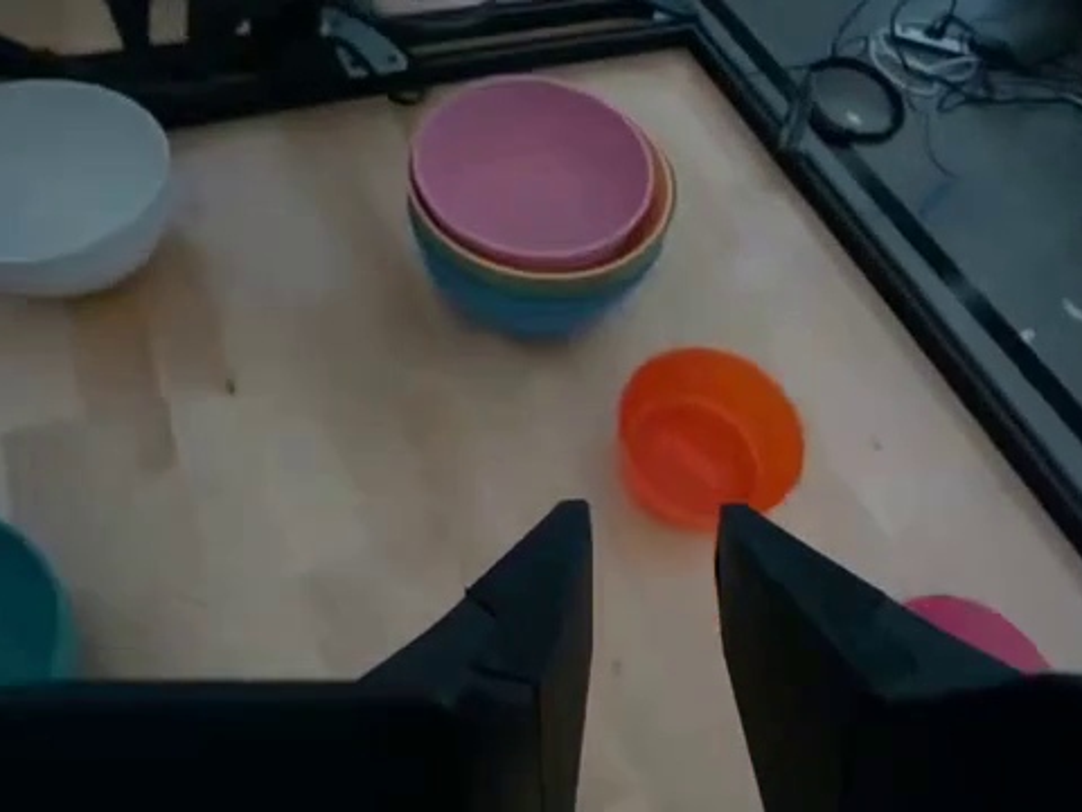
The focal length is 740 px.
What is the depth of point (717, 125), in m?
0.663
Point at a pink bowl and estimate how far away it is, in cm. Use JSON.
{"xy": [530, 156], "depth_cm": 47.4}
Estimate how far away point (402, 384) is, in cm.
48.0
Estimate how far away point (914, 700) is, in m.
0.055
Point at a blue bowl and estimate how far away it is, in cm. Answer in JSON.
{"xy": [519, 314], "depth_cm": 45.4}
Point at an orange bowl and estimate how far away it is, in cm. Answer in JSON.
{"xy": [711, 429], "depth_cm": 49.6}
